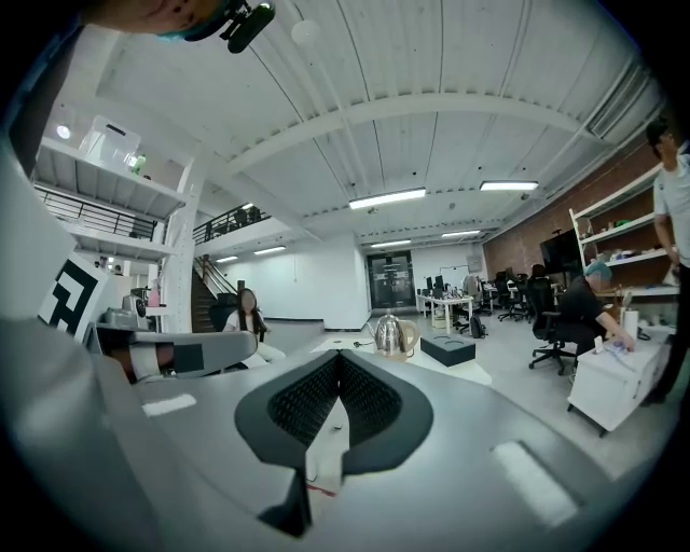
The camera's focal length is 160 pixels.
More than 5m between the camera and pixel (x=334, y=176)? Reply YES or NO. Answer: NO
Give me the range from the camera to pixel (x=442, y=261). Measure in m. Answer: 4.85m
Tell me which of pixel (x=441, y=287) and pixel (x=463, y=224) is more distant from the lens. Answer: pixel (x=463, y=224)
Estimate the true distance between pixel (x=441, y=287) and pixel (x=474, y=353). Measure in m. Answer: 3.16m
